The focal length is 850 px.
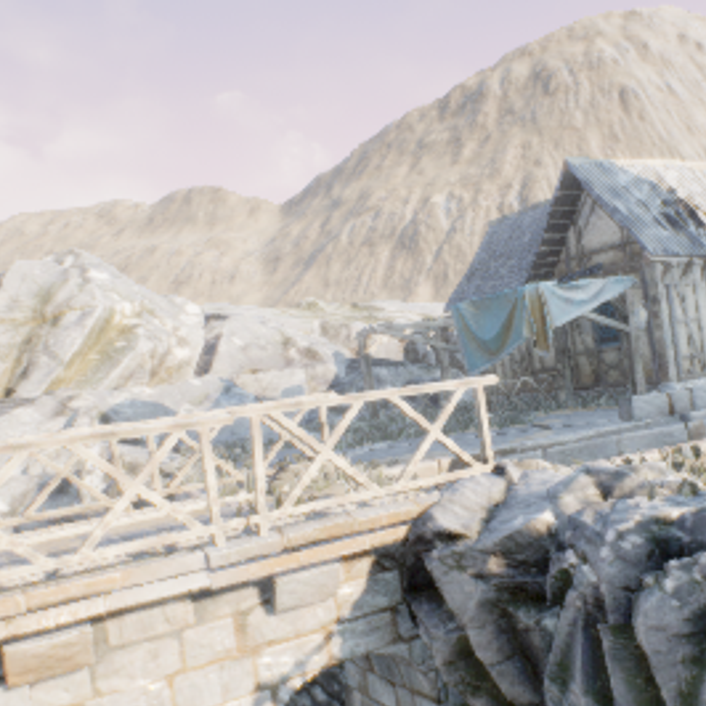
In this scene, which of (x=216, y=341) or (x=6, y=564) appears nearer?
(x=6, y=564)

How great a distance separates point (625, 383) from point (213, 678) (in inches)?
625

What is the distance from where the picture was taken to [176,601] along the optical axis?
7.76 metres

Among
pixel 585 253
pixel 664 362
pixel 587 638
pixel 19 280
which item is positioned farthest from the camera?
pixel 19 280

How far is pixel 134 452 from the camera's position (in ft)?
66.8

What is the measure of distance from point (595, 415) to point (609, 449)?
501cm

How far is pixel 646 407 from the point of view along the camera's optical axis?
1386cm

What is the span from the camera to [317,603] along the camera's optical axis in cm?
832

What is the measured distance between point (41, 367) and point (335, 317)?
20.9 m

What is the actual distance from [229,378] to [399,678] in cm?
2132

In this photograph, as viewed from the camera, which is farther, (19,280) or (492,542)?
(19,280)

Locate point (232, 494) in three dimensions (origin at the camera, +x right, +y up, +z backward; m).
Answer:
(-1.54, -1.93, -11.67)

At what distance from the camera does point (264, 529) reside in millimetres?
7918

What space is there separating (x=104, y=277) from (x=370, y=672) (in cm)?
2337

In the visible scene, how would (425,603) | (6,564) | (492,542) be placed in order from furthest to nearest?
(6,564)
(425,603)
(492,542)

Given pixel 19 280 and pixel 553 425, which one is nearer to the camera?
pixel 553 425

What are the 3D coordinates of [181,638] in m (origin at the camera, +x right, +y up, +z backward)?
(-1.47, -2.55, -7.75)

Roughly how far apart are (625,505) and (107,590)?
14.2 feet

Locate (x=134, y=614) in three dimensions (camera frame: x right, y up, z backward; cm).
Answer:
(-184, -228, -760)

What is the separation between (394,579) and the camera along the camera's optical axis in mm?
8687

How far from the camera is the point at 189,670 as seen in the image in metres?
7.75

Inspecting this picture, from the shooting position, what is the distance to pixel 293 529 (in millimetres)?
8059

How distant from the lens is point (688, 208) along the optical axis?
71.3 feet
